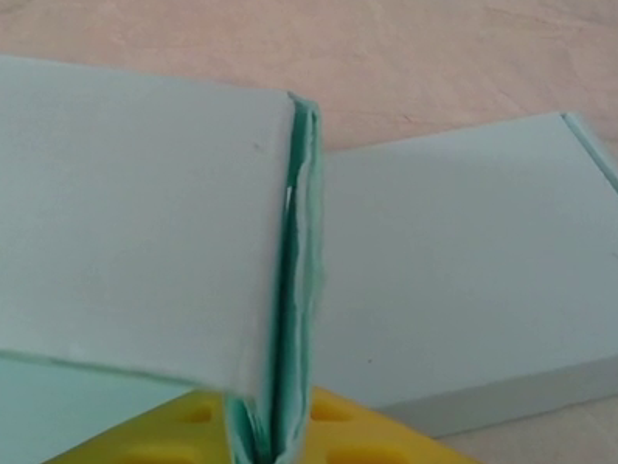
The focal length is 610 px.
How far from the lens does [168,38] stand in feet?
1.156

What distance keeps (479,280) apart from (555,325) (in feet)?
0.087

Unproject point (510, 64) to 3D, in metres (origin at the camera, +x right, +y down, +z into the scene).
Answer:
(0.109, -0.092, 0.339)

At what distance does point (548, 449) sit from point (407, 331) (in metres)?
0.071

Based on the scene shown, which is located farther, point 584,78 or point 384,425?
point 584,78

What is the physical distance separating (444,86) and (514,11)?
0.268 ft

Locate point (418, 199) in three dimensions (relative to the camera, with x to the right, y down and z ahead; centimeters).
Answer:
(4.0, -1.2, 23.1)

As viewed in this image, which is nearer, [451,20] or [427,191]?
[427,191]

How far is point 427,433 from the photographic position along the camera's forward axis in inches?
8.59

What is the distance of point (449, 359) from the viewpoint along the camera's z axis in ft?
0.646

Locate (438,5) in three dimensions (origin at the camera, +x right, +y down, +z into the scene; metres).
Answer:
(0.079, -0.138, 0.371)

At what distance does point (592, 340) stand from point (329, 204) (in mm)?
96

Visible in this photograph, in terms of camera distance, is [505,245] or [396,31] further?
[396,31]

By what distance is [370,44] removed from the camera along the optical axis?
0.349 meters

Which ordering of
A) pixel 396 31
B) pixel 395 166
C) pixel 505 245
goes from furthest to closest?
pixel 396 31 > pixel 395 166 > pixel 505 245

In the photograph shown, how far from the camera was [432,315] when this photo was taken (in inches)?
8.06

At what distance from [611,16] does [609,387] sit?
23.9cm

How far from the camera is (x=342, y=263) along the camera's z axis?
21.6 cm

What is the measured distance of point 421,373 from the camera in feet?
0.637

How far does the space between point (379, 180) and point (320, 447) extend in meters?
0.171

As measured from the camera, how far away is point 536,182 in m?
0.237

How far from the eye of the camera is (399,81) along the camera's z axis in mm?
331

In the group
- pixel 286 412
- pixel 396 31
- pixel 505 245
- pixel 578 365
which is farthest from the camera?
pixel 396 31
